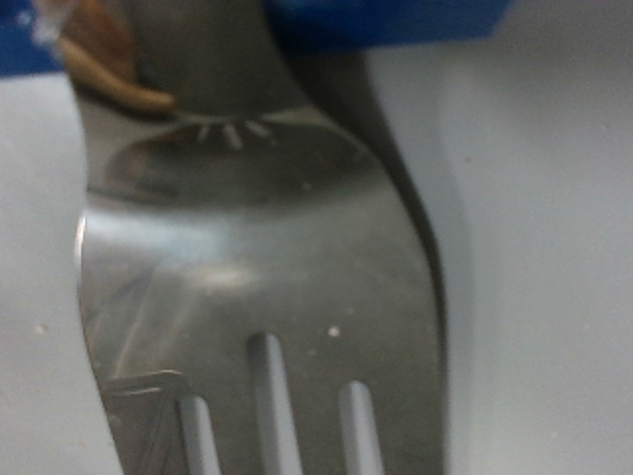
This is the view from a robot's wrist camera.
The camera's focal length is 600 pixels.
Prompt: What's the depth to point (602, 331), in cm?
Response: 7.8

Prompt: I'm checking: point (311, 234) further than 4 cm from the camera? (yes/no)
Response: Yes.

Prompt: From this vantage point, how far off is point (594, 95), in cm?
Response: 6.7

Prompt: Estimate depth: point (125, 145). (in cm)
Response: 7.0

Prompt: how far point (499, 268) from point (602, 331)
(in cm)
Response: 1.6

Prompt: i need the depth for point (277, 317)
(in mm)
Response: 77

